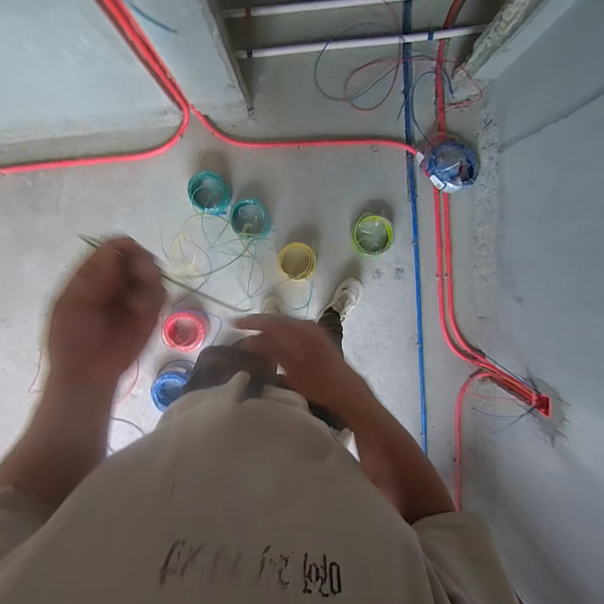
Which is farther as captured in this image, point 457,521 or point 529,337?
point 529,337

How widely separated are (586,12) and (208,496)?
54.50 inches

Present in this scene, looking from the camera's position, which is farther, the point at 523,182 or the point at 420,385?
the point at 420,385

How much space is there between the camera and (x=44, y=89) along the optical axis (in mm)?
1014

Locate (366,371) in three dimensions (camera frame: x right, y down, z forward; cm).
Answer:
(32.1, 34.7, 147.1)

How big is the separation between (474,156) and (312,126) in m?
0.729

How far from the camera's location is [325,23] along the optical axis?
49.76 inches

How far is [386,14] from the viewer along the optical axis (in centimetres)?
122.2

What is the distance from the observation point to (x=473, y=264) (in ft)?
4.514

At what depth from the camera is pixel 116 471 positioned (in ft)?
0.840

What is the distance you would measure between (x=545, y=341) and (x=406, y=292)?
1.787 feet

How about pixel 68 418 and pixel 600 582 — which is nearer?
pixel 68 418

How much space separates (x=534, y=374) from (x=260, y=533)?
1230mm

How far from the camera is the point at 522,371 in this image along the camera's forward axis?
1146mm

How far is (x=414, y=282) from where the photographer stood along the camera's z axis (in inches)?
54.76

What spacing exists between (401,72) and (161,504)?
5.451 ft

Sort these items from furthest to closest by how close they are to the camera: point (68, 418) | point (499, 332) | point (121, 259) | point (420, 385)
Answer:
point (420, 385) → point (499, 332) → point (68, 418) → point (121, 259)

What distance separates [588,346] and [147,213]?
1704mm

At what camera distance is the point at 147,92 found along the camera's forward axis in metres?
1.053

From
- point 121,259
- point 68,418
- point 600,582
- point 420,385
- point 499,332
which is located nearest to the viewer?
point 121,259

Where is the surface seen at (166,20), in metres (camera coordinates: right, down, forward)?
(-0.351, -0.732, 0.765)

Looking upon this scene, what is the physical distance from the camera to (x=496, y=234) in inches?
48.45

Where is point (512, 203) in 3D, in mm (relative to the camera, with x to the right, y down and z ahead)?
(802, -374, 1123)
